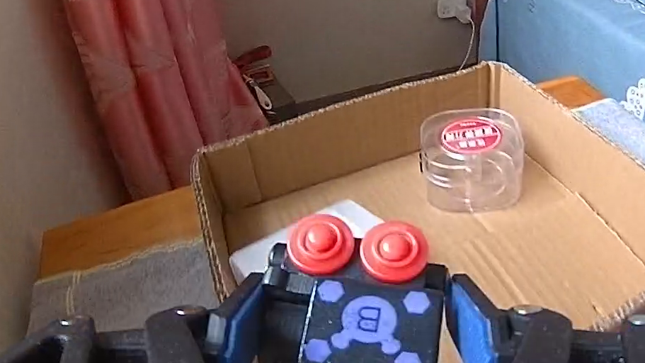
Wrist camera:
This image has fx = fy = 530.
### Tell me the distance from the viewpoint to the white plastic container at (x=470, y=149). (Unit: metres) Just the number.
0.360

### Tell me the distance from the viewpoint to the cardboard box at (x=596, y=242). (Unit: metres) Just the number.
0.324

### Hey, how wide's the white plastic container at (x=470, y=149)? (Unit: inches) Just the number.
2.9

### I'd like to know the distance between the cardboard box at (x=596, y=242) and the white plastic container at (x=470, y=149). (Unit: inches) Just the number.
4.3

